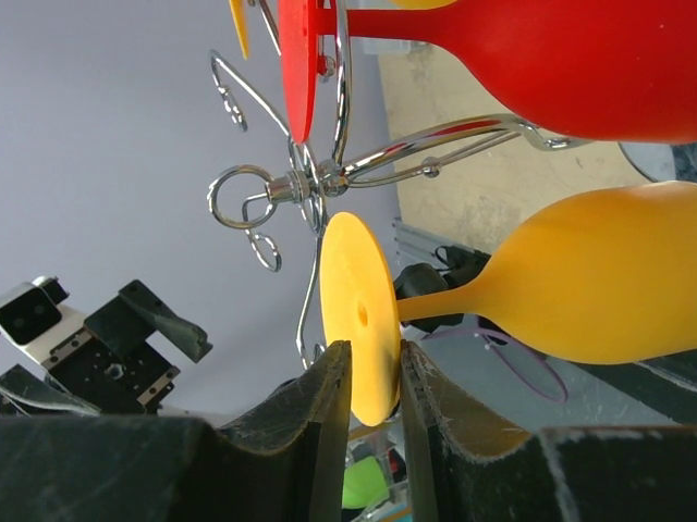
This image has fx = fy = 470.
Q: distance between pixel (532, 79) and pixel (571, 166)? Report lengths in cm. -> ~37.2 centimeters
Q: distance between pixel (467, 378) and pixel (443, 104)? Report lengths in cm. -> ~46.9 centimeters
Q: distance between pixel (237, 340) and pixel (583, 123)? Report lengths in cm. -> ~79.8 centimeters
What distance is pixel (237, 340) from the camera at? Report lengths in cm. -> ~88.4 centimeters
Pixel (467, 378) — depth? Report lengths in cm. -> ~82.9 centimeters
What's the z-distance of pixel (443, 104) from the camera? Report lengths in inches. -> ~26.3 inches
